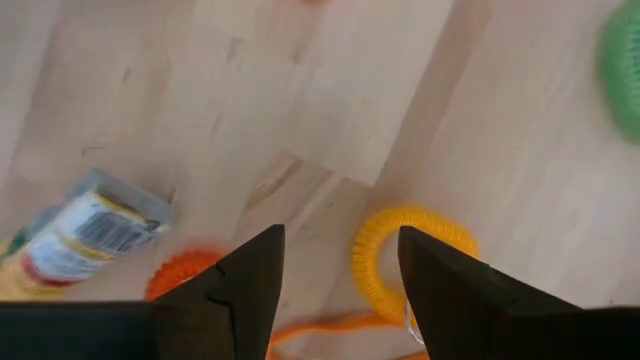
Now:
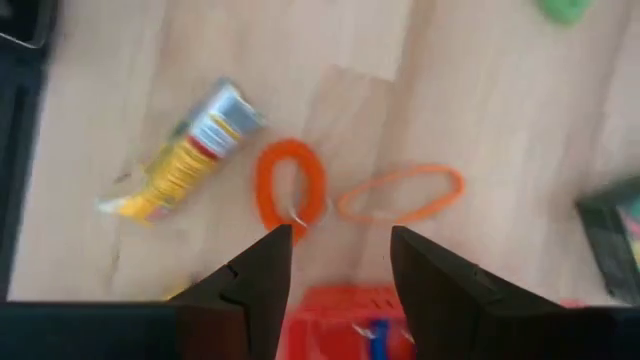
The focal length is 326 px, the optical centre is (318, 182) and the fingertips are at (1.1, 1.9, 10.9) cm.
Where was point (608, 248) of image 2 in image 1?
out of view
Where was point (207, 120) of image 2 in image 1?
[53, 241]
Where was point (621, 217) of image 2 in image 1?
out of view
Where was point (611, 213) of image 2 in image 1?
out of view
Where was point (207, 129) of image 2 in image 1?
[53, 253]
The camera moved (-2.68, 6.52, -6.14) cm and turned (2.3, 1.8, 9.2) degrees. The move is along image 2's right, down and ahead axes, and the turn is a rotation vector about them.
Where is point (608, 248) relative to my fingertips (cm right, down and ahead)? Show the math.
In image 1: out of view, so can't triangulate
Depth by eye ≈ 20.1 cm
Right of the camera ≈ 18.2 cm
Down from the camera ≈ 4.1 cm
Offset = (right, down, depth) − fingertips = (18.2, 4.1, 20.1) − (1.1, 1.9, 10.9) = (17.1, 2.2, 9.2) cm
Between the fingers? no
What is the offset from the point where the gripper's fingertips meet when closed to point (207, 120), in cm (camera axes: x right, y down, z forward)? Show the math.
In image 1: (53, 241)
Lens distortion: small
Without the rotation = (53, 241) rotated by (-2.3, -1.8, -9.2) degrees = (47, 301)
Parallax in y = 301 − 120 = 181 px
Pixels from centre = 301 − 182 = 119 px
Depth = (focal length × move down − pixels from centre × move ahead) ÷ parallax = (326 × 6.52 − 119 × (-6.14)) ÷ 181 = (2125.52 − (-730.66)) ÷ 181 = 2856.18 ÷ 181 = 15.8 cm
Right of the camera = (x − centre x) × depth ÷ focal length = (207 − 318) × 15.8 ÷ 326 = -5.4 cm
Down from the camera = (y − centre y) × depth ÷ focal length = (120 − 182) × 15.8 ÷ 326 = -3.0 cm
Offset = (right, down, depth) − fingertips = (-5.4, -3.0, 15.8) − (1.1, 1.9, 10.9) = (-6.5, -4.9, 4.9) cm
Between the fingers? no
